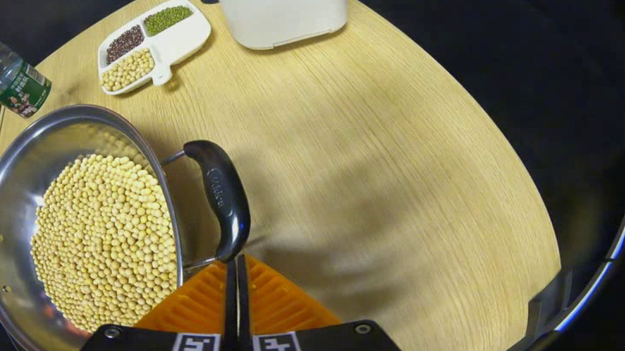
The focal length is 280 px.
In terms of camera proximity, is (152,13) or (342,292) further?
(152,13)

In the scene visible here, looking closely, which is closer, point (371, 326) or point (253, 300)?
point (371, 326)

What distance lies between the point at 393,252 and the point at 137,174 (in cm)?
20.4

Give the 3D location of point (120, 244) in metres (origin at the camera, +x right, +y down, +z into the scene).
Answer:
(-0.144, 0.065, 0.177)

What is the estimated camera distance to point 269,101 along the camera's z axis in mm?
230

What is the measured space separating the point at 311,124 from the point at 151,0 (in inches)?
15.90

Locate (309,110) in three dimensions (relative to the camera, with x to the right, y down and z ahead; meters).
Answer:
(0.000, -0.059, 0.225)

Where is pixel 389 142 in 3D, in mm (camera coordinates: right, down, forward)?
(60, -27, 211)

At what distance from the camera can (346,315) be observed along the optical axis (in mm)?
165

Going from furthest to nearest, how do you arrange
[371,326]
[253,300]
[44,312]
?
1. [44,312]
2. [253,300]
3. [371,326]

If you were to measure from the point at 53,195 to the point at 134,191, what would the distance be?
0.113 meters

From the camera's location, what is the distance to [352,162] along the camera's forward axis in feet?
0.676

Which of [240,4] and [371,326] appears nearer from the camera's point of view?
[371,326]

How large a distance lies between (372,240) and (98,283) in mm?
214

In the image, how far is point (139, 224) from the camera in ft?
0.596

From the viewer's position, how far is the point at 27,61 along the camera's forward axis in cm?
30.9

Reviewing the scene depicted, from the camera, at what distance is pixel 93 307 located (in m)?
0.156

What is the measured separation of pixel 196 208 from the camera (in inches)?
7.59

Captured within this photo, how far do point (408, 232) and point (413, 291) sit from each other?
0.046m

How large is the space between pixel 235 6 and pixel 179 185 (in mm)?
179

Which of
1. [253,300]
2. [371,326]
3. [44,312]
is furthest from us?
[44,312]

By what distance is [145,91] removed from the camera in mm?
245

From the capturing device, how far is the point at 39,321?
0.132 metres
